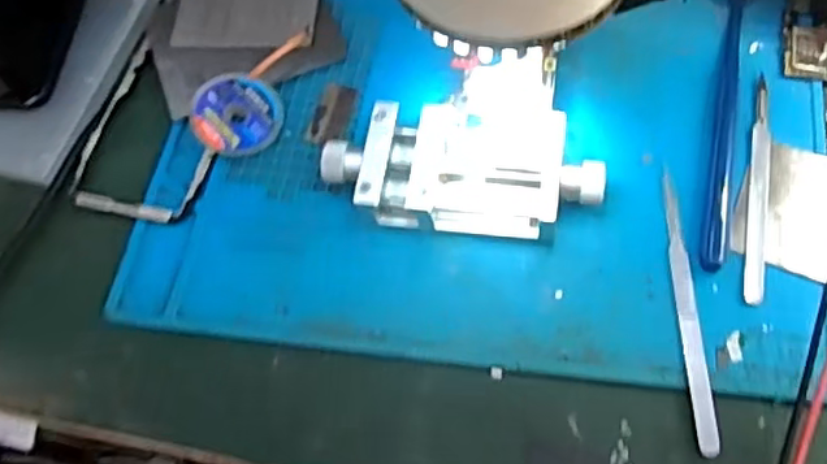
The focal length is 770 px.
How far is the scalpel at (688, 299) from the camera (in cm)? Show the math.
Edge pixels: (664, 174), (711, 460)
Physical size: about 13.8 cm
Size in the image = sqrt((711 - 664)^2 + (460 - 174)^2) = 290 px
Distance = focal length * physical size / size in the image = 770 * 13.8 / 290 = 36.6 cm
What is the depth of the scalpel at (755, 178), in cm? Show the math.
Edge pixels: (764, 80), (752, 306)
Physical size: about 11.7 cm
Size in the image = sqrt((764 - 752)^2 + (306 - 80)^2) = 226 px
Distance = focal length * physical size / size in the image = 770 * 11.7 / 226 = 39.9 cm
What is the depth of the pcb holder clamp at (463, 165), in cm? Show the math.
Edge pixels: (319, 163), (606, 181)
Physical size: about 14.4 cm
Size in the image = sqrt((606 - 319)^2 + (181 - 163)^2) = 288 px
Distance = focal length * physical size / size in the image = 770 * 14.4 / 288 = 38.5 cm
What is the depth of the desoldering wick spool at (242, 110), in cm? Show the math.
Edge pixels: (189, 118), (284, 118)
Physical size: about 5.1 cm
Size in the image = 284 - 189 = 95 px
Distance = focal length * physical size / size in the image = 770 * 5.1 / 95 = 41.3 cm
